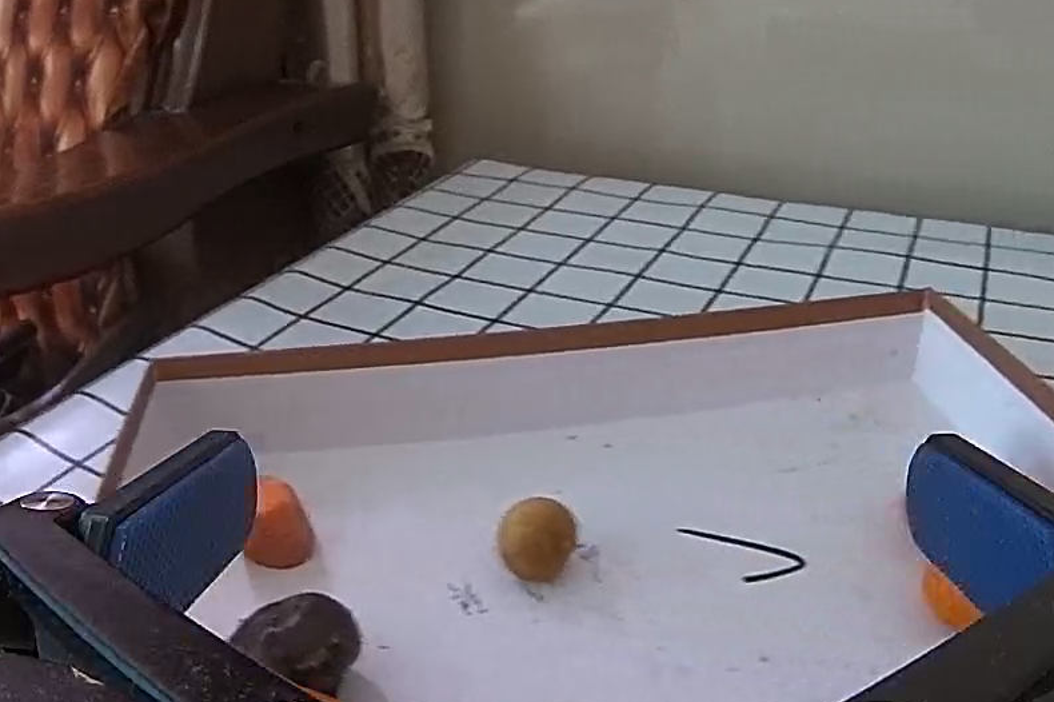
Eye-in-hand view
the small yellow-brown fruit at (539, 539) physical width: 2.6 centimeters
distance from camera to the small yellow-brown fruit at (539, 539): 30.6 centimeters
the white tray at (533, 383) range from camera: 39.3 centimeters
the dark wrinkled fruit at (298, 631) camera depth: 24.8 centimeters
